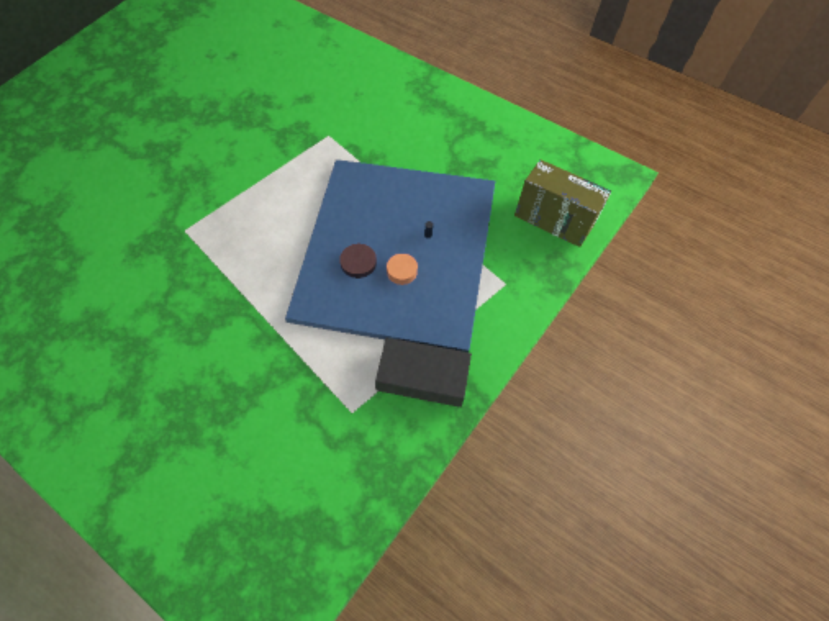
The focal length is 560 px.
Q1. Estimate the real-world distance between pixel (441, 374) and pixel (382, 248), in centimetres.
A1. 15.8

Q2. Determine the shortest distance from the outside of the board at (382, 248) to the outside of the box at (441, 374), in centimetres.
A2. 0.9

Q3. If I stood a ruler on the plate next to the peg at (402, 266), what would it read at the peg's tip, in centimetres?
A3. 1.0

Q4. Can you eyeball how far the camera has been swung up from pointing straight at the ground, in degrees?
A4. 30

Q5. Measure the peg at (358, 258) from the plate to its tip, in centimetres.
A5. 0.8

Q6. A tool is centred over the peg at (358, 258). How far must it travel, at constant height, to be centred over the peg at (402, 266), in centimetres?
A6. 4.6

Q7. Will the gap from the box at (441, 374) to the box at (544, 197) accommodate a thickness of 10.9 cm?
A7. Yep.

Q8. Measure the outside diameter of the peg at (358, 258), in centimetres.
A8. 3.7

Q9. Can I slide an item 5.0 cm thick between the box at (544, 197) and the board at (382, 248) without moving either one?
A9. Nope.

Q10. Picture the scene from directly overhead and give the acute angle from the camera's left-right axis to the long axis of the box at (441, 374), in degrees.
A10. 11

